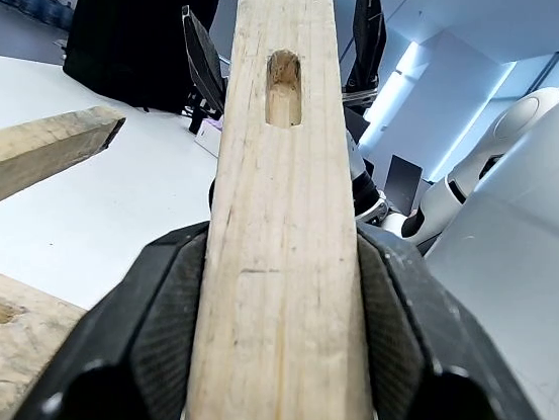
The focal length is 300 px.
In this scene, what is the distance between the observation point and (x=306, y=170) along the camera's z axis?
3.54 inches

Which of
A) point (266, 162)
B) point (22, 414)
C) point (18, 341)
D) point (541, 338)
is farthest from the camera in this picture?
point (18, 341)

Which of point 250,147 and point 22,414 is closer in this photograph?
point 22,414

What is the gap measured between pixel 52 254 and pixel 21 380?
12.8cm

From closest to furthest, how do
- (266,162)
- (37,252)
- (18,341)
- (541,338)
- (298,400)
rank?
(298,400) < (266,162) < (541,338) < (18,341) < (37,252)

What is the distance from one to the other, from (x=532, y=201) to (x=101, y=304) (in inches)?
7.23

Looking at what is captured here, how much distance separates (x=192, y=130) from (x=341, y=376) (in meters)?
0.847

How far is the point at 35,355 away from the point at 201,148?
649mm

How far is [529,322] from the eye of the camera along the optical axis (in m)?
0.127

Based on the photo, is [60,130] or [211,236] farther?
[60,130]

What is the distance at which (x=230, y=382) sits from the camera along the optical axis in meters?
0.065

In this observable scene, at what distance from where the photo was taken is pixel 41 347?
0.167 metres

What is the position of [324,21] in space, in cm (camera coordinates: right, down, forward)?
(1.8, -7.2, 11.8)

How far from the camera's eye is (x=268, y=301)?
0.072 m

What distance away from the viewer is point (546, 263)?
0.131m

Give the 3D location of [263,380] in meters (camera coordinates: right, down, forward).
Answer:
(-0.003, 0.036, 0.065)

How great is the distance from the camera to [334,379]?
0.214ft

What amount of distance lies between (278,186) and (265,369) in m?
0.046

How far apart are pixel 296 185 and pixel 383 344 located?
4.6 cm

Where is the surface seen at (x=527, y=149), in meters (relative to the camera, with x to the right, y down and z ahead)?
(0.141, -0.035, 0.171)

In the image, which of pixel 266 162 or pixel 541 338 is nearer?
pixel 266 162

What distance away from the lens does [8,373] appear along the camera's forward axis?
0.486 feet

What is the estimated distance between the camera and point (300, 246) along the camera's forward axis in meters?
0.078
